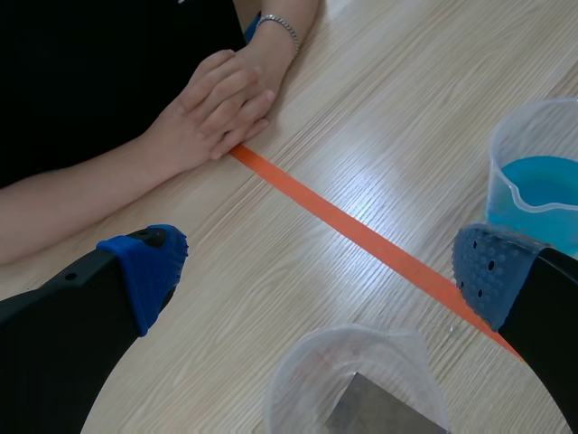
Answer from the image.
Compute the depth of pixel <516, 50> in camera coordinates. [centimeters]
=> 38.9 centimeters
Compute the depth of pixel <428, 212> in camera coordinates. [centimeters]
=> 32.0 centimeters
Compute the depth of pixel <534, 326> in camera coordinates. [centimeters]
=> 8.1 centimeters
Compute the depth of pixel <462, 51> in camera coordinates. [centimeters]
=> 41.1 centimeters
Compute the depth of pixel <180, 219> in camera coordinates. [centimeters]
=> 40.5 centimeters
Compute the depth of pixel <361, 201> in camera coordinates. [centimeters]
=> 34.7 centimeters
